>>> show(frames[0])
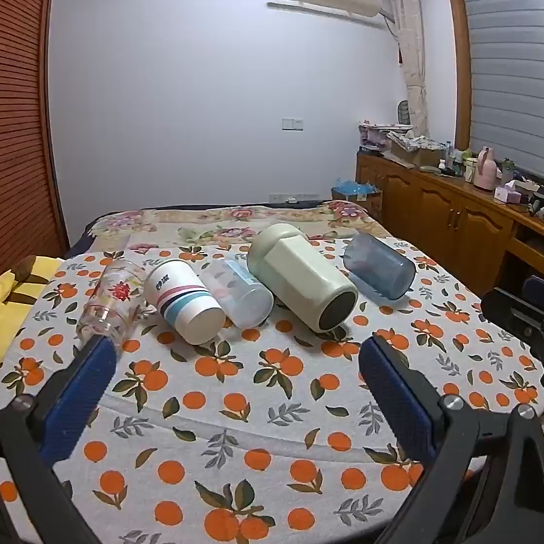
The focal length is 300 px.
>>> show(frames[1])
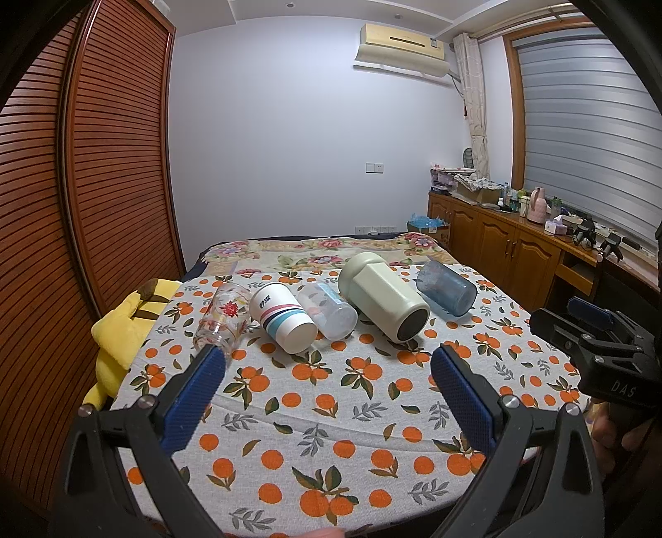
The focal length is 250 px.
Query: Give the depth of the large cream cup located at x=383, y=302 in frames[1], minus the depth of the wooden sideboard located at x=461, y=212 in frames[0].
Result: -95.7 centimetres
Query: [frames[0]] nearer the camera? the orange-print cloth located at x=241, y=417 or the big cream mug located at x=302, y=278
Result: the orange-print cloth
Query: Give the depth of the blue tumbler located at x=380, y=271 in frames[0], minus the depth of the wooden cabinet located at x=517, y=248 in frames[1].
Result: -91.2 centimetres
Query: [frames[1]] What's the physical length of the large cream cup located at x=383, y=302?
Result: approx. 15.1 centimetres
